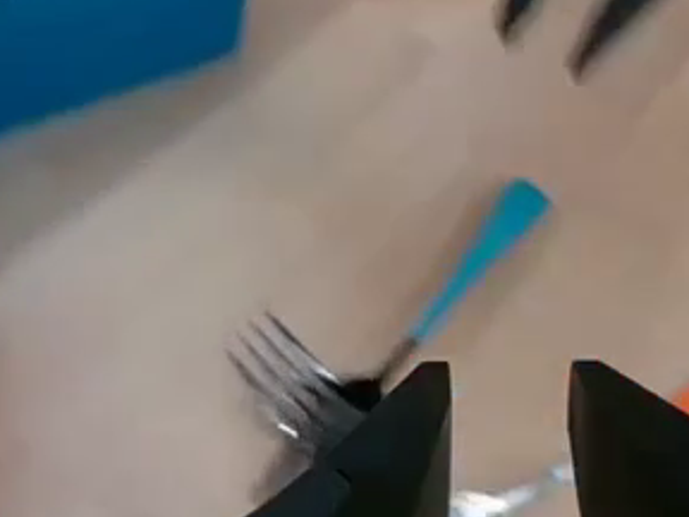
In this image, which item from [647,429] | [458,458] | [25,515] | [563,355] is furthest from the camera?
[563,355]

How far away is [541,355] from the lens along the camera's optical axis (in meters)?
0.294

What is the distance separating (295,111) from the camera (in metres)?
0.334

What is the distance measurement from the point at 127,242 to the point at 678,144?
248 mm

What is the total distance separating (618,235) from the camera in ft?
1.062

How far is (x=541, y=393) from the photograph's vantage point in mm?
287

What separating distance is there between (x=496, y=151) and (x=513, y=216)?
1.32 inches

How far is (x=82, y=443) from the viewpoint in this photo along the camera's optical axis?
0.262 metres

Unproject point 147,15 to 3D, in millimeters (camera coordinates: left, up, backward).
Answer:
(71, 89, -294)

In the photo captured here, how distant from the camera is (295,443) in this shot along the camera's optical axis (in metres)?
0.267

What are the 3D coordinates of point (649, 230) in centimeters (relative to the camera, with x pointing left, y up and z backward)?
(-13.4, 1.2, -32.7)

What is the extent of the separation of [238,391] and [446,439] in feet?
0.655

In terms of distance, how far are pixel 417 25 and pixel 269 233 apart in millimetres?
134

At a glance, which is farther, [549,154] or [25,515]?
[549,154]

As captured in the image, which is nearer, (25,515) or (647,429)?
(647,429)

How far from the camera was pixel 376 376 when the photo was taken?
0.282 meters

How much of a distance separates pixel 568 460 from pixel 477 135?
0.145 meters

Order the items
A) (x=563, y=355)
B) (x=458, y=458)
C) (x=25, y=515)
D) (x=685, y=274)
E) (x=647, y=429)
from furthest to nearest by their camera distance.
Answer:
(x=685, y=274) > (x=563, y=355) > (x=458, y=458) > (x=25, y=515) > (x=647, y=429)

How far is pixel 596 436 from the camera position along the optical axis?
0.087 m

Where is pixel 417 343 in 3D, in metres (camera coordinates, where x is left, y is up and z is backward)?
(-0.028, -0.032, -0.290)

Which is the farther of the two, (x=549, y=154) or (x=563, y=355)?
(x=549, y=154)

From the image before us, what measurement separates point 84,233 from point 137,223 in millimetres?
19

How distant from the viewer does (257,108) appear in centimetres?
33.2
